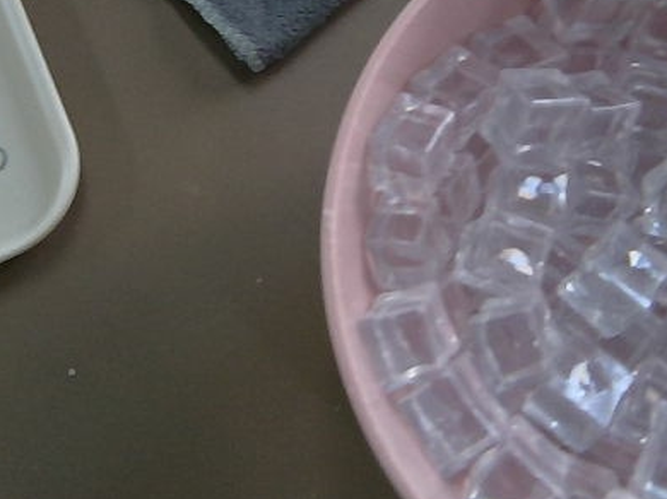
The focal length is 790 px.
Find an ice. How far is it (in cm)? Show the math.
Position in the image: (407, 334)
Edge pixels: (392, 293), (425, 373)
Apparent span = √((425 − 392)² + (373 − 293)²) = 87 px
Real span ≈ 2.5 cm
Distance from the camera = focal length × real span / apparent span = 790 × 2.5 / 87 = 22.7 cm
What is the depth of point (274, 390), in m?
0.287
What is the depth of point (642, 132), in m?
0.251
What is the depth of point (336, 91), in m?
0.315
